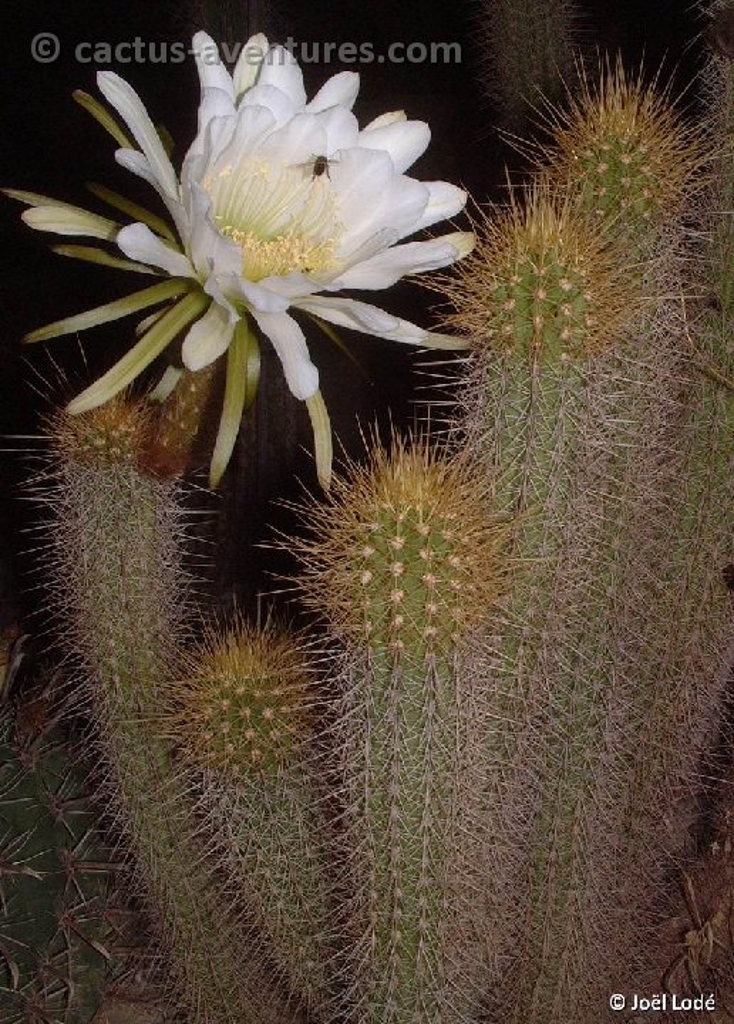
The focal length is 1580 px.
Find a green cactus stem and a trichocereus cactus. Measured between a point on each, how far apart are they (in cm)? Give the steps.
Green cactus stem: pixel (262, 792), depth: about 67.9 cm
Trichocereus cactus: pixel (573, 544), depth: about 65.3 cm
Gap across the image: about 16.9 cm
Depth gap = 67.9 - 65.3 = 2.6 cm
Distance = sqrt(gap across the image^2 + depth gap^2) = sqrt(16.9^2 + 2.6^2) = 17.1 cm
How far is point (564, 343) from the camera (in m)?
0.603
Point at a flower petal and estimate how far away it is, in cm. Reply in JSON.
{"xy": [363, 319], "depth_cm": 54.8}
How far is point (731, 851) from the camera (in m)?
0.859
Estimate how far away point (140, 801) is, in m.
0.733
